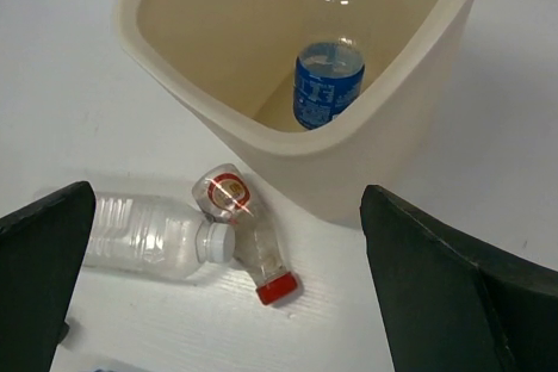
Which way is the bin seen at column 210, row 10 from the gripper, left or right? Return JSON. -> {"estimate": "left"}
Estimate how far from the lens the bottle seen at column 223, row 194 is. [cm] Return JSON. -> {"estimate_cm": 47.5}
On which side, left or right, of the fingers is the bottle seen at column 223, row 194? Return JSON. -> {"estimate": "left"}
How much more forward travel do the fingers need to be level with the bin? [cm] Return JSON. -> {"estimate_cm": 24.7}
